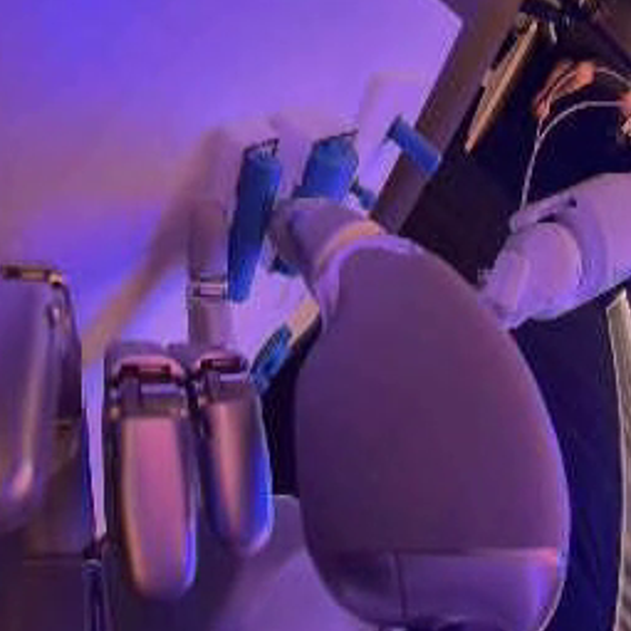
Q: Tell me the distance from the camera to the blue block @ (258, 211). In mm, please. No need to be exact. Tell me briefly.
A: I'd say 117 millimeters.
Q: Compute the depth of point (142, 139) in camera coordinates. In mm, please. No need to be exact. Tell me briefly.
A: 84 millimeters from the camera.
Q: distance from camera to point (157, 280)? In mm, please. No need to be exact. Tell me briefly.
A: Roughly 130 millimeters from the viewpoint.
